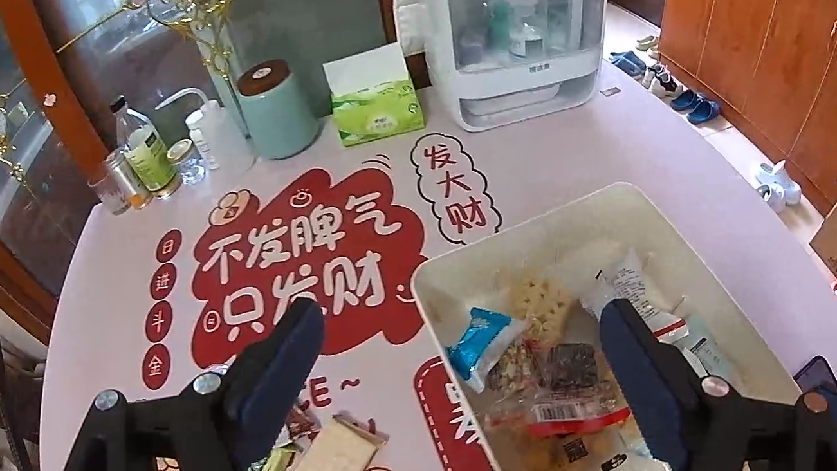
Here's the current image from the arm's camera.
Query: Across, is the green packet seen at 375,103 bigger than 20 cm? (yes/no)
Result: No.
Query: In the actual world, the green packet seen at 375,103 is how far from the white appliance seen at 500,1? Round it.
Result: Around 23 cm.
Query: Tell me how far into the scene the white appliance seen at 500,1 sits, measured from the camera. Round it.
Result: Around 46 cm.
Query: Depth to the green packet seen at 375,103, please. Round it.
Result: Around 56 cm.
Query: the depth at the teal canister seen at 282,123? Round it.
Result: Around 55 cm.
